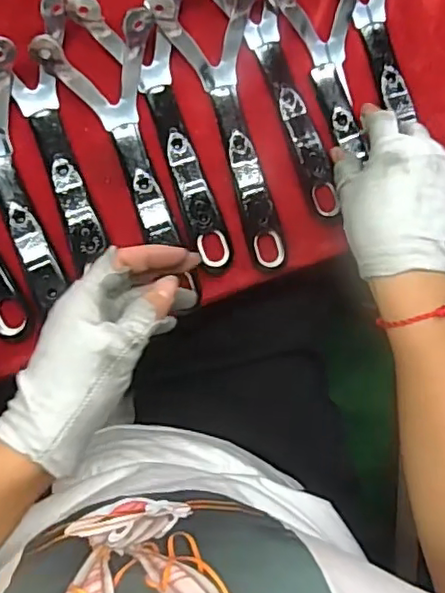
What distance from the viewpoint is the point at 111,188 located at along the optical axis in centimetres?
45.3

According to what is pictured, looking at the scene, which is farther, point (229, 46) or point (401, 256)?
point (229, 46)

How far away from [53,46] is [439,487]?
398 mm

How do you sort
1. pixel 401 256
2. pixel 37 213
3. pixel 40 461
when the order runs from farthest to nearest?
pixel 37 213, pixel 401 256, pixel 40 461

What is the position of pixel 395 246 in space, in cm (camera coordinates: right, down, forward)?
(11.3, -3.3, 38.5)

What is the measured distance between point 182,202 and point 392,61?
211 millimetres

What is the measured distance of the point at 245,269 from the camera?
1.550 ft

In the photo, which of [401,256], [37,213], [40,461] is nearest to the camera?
[40,461]

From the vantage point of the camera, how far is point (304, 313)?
542mm

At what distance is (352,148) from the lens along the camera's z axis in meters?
0.459

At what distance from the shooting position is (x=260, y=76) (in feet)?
1.498

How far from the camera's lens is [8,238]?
44.1 cm

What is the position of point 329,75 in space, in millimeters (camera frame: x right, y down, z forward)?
(86, -179, 462)

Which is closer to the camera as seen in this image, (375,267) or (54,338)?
(54,338)

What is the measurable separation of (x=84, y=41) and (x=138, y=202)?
0.417 ft

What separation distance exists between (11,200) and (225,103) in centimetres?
17.8

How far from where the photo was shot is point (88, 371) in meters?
0.324

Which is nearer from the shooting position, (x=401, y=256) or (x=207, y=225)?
(x=401, y=256)

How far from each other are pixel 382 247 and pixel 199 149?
16.4 centimetres

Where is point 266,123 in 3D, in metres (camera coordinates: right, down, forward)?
(0.035, -0.137, 0.460)

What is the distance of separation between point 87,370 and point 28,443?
1.78 inches

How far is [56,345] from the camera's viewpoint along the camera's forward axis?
33.1cm

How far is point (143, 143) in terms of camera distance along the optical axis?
1.478ft
